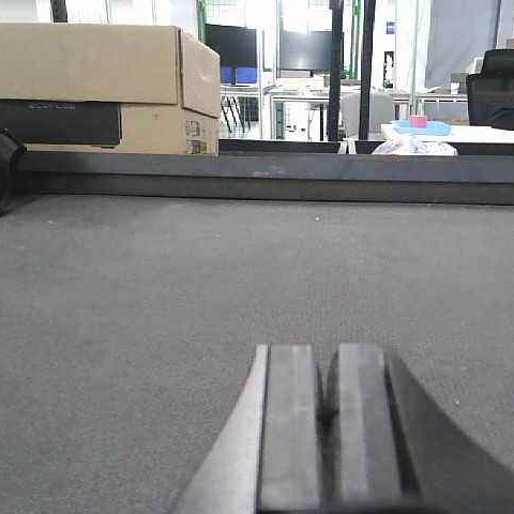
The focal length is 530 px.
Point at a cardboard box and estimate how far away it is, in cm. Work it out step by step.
Pixel: (134, 88)
Edge pixels: (98, 150), (101, 25)
Span in pixels = √((101 − 98)² + (150 − 25)²) = 125 px
True span ≈ 20.9 cm
Depth = focal length × true span / span in pixels = 530 × 20.9 / 125 = 88.6 cm
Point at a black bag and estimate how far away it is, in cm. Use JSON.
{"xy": [0, 150], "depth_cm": 81.8}
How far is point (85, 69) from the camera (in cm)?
90.8
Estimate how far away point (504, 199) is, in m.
0.92
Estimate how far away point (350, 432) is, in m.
0.08
